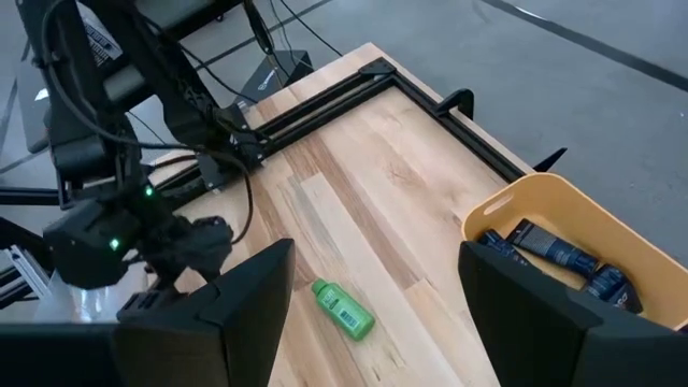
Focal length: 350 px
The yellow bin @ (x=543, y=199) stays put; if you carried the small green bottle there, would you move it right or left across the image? Right
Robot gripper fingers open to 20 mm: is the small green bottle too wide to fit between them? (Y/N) Y
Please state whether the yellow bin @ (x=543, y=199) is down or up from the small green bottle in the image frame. Up
